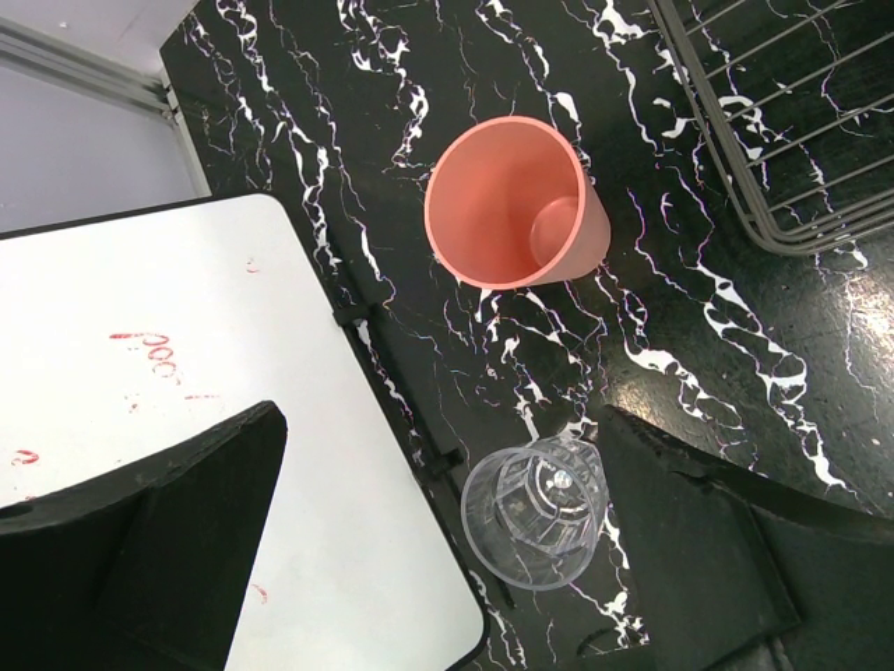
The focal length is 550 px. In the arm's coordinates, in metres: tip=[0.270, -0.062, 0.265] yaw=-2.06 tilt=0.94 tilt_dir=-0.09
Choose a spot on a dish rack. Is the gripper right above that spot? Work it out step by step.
Dish rack: at (787, 80)
Where the gripper would land: (619, 362)
Error right in the picture ≈ 0.096 m
Error up in the picture ≈ 0.173 m
Picture right, in the arm's axes = (cos(yaw), sin(yaw)) = (cos(-2.06), sin(-2.06)) = (-0.470, -0.883)
Picture up, in the arm's axes = (-sin(yaw), cos(yaw)) = (0.883, -0.470)
Move = error right × picture right + error up × picture up = 0.096 × (-0.470, -0.883) + 0.173 × (0.883, -0.470) = (0.108, -0.166) m
Goal = tip + move = (0.270, -0.062) + (0.108, -0.166) = (0.378, -0.228) m
Length of the move = √(0.108² + (-0.166)²) = 0.198 m
Lined up (within 0.02 m)? 0.198 ≥ 0.02, so no
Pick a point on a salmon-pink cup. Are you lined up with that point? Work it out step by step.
Salmon-pink cup: at (517, 217)
Where the gripper would land: (619, 362)
Error right in the picture ≈ -0.067 m
Error up in the picture ≈ 0.099 m
Picture right, in the arm's axes = (cos(yaw), sin(yaw)) = (cos(-2.06), sin(-2.06)) = (-0.470, -0.883)
Picture up, in the arm's axes = (-sin(yaw), cos(yaw)) = (0.883, -0.470)
Move = error right × picture right + error up × picture up = -0.067 × (-0.470, -0.883) + 0.099 × (0.883, -0.470) = (0.119, 0.013) m
Goal = tip + move = (0.270, -0.062) + (0.119, 0.013) = (0.389, -0.049) m
Length of the move = √(0.119² + 0.013²) = 0.120 m
Lined up (within 0.02 m)? 0.120 ≥ 0.02, so no
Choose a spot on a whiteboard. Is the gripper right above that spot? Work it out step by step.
Whiteboard: at (154, 325)
Where the gripper would land: (619, 362)
Error right in the picture ≈ -0.306 m
Error up in the picture ≈ 0.021 m
Picture right, in the arm's axes = (cos(yaw), sin(yaw)) = (cos(-2.06), sin(-2.06)) = (-0.470, -0.883)
Picture up, in the arm's axes = (-sin(yaw), cos(yaw)) = (0.883, -0.470)
Move = error right × picture right + error up × picture up = -0.306 × (-0.470, -0.883) + 0.021 × (0.883, -0.470) = (0.162, 0.260) m
Goal = tip + move = (0.270, -0.062) + (0.162, 0.260) = (0.432, 0.198) m
Length of the move = √(0.162² + 0.260²) = 0.306 m
Lined up (within 0.02 m)? 0.306 ≥ 0.02, so no
